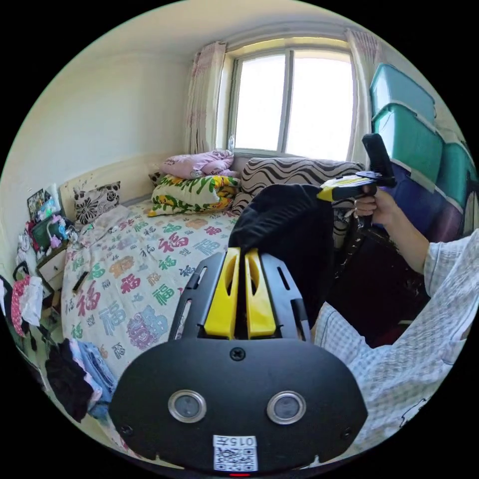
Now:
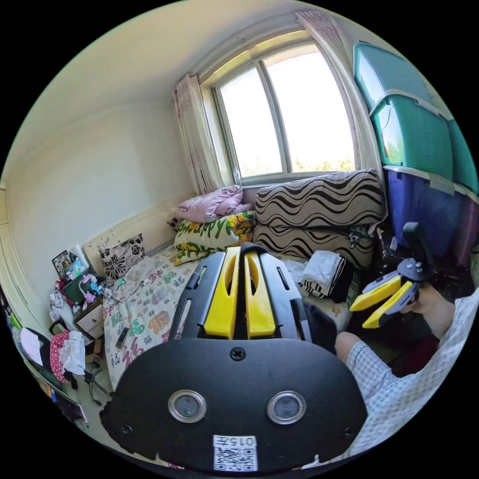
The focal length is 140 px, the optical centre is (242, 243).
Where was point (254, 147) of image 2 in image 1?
[256, 122]
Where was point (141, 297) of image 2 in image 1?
[107, 242]
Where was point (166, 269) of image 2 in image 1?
[138, 219]
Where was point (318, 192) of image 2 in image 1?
[306, 170]
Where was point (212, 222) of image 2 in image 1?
[196, 179]
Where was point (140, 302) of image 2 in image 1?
[105, 247]
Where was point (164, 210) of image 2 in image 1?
[149, 162]
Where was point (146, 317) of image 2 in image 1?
[109, 261]
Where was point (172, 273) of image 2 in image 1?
[144, 223]
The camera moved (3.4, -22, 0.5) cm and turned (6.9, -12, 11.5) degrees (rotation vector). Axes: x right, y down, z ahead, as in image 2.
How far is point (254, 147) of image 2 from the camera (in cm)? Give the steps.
In image 1: (256, 122)
Lens distortion: too large to triangulate
Depth by eye ≈ 170.2 cm
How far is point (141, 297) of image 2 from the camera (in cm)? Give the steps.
In image 1: (107, 242)
Lens distortion: too large to triangulate
Depth by eye ≈ 126.8 cm
